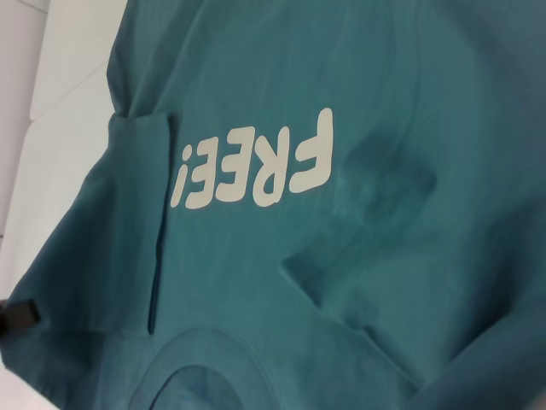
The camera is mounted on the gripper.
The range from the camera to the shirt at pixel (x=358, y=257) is 10 in.
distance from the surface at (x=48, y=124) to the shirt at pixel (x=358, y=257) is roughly 25 in
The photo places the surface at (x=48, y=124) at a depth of 30 in.
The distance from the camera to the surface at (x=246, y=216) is 13 in.
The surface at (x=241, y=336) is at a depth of 12 in.
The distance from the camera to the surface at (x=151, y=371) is 15 in.
